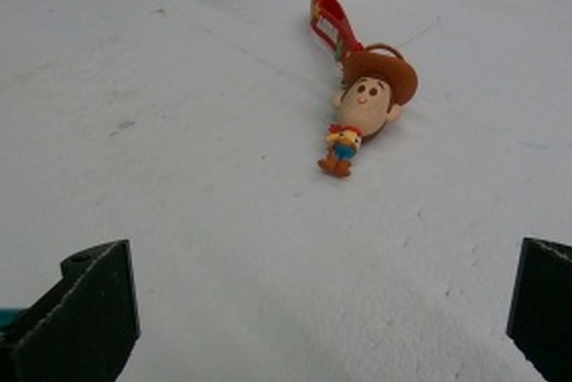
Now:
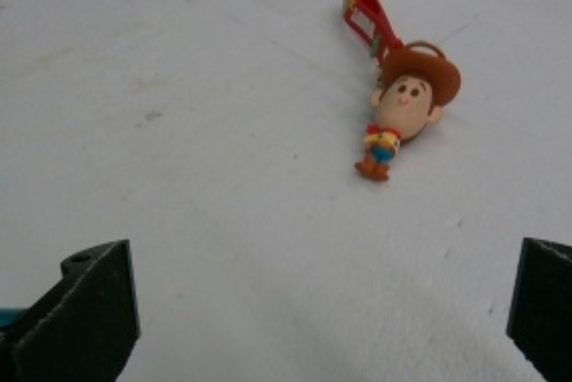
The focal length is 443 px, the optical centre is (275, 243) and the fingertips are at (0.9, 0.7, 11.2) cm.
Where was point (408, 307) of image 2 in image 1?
[368, 293]
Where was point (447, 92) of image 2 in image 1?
[405, 91]
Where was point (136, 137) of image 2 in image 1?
[111, 145]
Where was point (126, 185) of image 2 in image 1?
[101, 191]
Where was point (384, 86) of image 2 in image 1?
[346, 87]
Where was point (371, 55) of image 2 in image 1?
[336, 59]
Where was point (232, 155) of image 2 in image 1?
[202, 158]
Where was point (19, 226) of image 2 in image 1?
[3, 232]
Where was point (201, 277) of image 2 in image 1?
[172, 273]
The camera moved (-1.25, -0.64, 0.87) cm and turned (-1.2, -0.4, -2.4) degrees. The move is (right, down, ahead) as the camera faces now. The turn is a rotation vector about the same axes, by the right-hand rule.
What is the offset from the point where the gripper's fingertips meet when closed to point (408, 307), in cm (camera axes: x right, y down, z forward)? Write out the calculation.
Match in image 1: (368, 293)
Lens distortion: small
Corrected for the turn = (368, 293) rotated by (1.2, 0.4, 2.4) degrees = (369, 288)
Parallax in x = 369 - 408 = -39 px
Pixels from centre = 369 - 275 = 94 px
Depth = (focal length * move right - pixels from centre * move ahead) / parallax = (443 * (-1.25) - 94 * 0.87) / (-39) = (-553.75 - 81.78) / (-39) = -635.53 / (-39) = 16.3 cm
Right of the camera = (x - centre x) * depth / focal length = (408 - 275) * 16.3 / 443 = 4.9 cm
Down from the camera = (y - centre y) * depth / focal length = (307 - 243) * 16.3 / 443 = 2.4 cm
Offset = (right, down, depth) - fingertips = (4.9, 2.4, 16.3) - (0.9, 0.7, 11.2) = (4.0, 1.7, 5.1) cm
Is that point where the fingertips would close? no
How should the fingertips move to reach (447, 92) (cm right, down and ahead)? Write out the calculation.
Match in image 1: (405, 91)
Lens distortion: small
Corrected for the turn = (405, 91) rotated by (1.2, 0.4, 2.4) degrees = (416, 86)
Parallax in x = 416 - 447 = -31 px
Pixels from centre = 416 - 275 = 141 px
Depth = (focal length * move right - pixels from centre * move ahead) / parallax = (443 * (-1.25) - 141 * 0.87) / (-31) = (-553.75 - 122.67) / (-31) = -676.42 / (-31) = 21.8 cm
Right of the camera = (x - centre x) * depth / focal length = (447 - 275) * 21.8 / 443 = 8.5 cm
Down from the camera = (y - centre y) * depth / focal length = (92 - 243) * 21.8 / 443 = -7.4 cm
Offset = (right, down, depth) - fingertips = (8.5, -7.4, 21.8) - (0.9, 0.7, 11.2) = (7.6, -8.1, 10.6) cm
Is that point where the fingertips would close? no
